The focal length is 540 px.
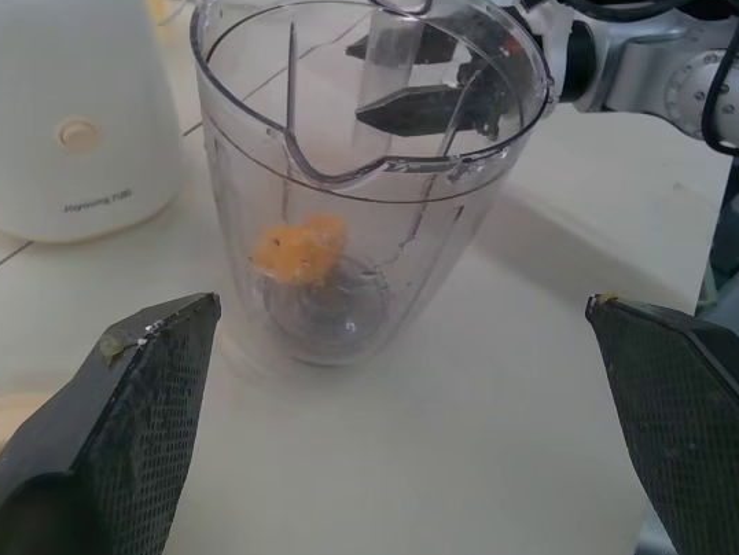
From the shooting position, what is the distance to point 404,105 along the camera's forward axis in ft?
0.839

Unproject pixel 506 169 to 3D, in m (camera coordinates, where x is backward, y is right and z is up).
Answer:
(-0.172, 0.043, 0.034)

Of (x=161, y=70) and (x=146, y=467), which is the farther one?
(x=161, y=70)

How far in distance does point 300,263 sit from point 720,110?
0.251 m

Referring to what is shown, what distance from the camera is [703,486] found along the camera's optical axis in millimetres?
70

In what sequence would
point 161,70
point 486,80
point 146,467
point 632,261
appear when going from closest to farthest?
point 146,467
point 486,80
point 161,70
point 632,261

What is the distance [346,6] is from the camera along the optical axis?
227 mm

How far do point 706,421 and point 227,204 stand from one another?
16.4cm

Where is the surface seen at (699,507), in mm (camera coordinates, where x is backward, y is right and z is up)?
(-71, 43, -30)

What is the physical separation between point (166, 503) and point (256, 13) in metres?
0.186

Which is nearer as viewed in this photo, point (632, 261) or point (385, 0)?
point (385, 0)

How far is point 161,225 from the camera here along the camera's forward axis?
1.111 feet

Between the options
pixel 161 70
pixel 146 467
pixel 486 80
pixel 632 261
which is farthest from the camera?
pixel 632 261

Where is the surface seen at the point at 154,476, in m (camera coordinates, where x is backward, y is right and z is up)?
(-0.070, -0.028, -0.026)

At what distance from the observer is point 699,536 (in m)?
0.071

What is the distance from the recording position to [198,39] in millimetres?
163

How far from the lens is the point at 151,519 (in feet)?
0.229

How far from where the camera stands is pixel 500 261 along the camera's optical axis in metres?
0.373

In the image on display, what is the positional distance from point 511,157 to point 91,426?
5.51 inches

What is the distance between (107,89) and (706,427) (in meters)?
0.281

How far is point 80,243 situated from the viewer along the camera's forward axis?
0.321m

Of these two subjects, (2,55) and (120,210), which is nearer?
(2,55)

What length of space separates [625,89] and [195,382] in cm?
32.1
